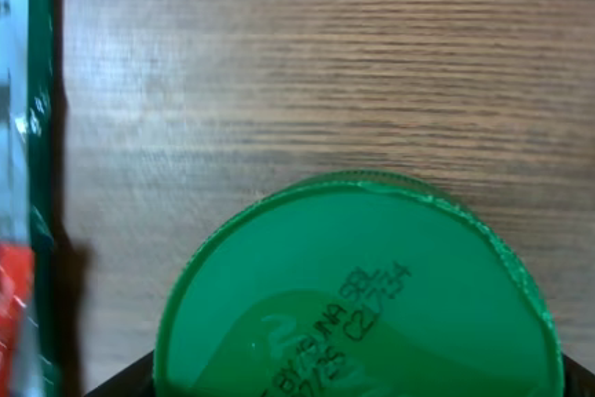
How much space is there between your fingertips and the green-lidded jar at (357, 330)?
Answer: 34 millimeters
